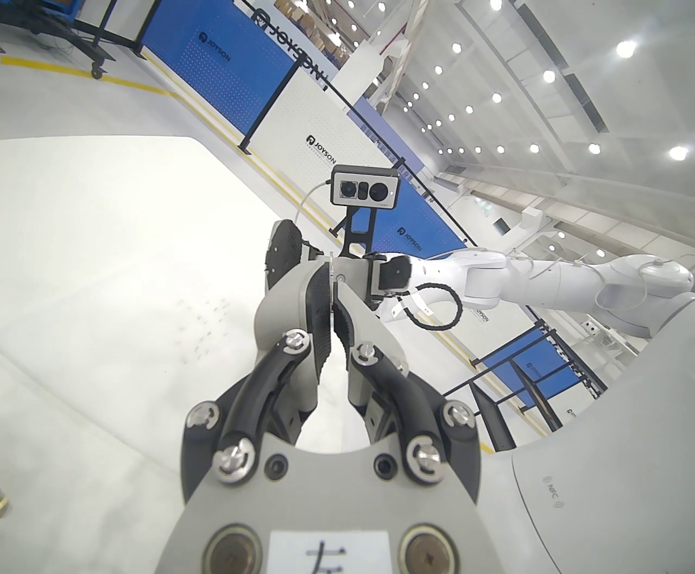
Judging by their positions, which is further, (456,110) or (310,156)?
(456,110)

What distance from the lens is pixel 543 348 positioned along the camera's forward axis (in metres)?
2.909

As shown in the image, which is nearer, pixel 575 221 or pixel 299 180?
pixel 299 180

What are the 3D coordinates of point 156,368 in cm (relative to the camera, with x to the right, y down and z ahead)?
(-18.8, 8.5, 26.3)

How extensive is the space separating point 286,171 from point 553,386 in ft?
12.861

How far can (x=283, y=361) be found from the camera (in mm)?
84

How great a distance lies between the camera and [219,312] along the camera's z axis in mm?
367

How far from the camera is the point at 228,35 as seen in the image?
2057 mm

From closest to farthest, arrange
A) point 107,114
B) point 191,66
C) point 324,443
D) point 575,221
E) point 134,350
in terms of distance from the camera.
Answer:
point 134,350 < point 324,443 < point 107,114 < point 191,66 < point 575,221

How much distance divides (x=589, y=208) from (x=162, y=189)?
590.4 centimetres

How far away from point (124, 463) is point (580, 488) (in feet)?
1.598

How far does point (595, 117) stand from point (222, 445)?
5299 millimetres

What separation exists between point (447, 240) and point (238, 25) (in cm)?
269.9

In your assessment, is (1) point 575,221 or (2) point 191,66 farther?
(1) point 575,221

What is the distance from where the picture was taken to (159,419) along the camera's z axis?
0.237 m

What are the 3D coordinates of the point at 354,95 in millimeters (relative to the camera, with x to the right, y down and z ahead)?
(253, -2844, 3773)

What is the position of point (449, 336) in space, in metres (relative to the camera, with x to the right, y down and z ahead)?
(1.518, 0.665, 3.477)

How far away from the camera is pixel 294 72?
2188 millimetres

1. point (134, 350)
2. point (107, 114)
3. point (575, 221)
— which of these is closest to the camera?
point (134, 350)

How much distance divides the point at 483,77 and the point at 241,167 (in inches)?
175.61

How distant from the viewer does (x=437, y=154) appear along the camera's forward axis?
19.948ft

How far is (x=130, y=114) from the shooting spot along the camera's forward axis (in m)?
1.735

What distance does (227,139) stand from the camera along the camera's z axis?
2.617 m
